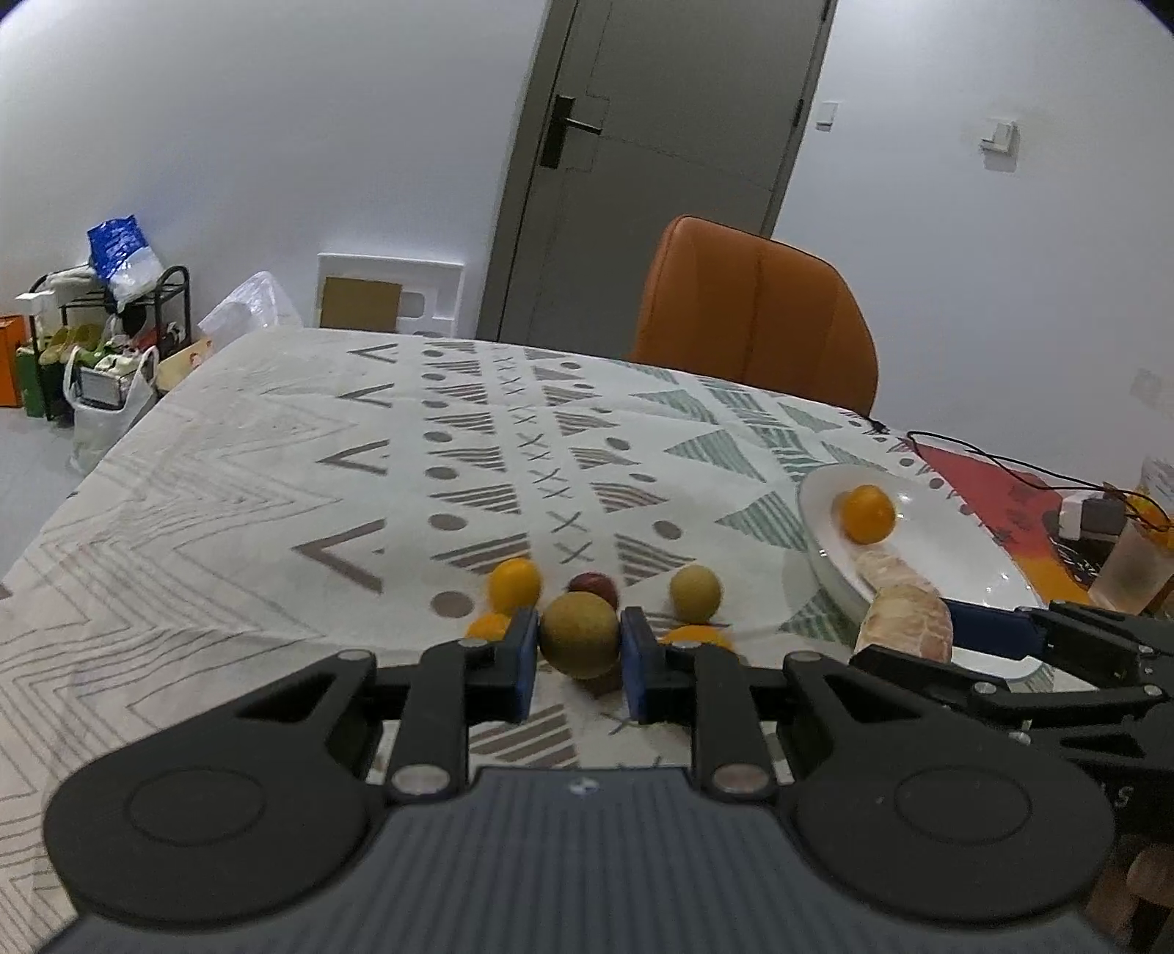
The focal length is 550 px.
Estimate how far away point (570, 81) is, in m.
1.261
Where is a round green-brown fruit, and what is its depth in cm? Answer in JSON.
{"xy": [580, 635], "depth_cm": 14.2}
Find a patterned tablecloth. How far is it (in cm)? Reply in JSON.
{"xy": [221, 514], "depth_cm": 23.0}
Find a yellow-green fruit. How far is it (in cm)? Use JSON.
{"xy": [695, 594], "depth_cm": 25.1}
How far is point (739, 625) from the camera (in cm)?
26.1
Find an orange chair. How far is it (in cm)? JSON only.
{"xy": [756, 308], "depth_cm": 81.5}
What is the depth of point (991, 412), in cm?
86.9
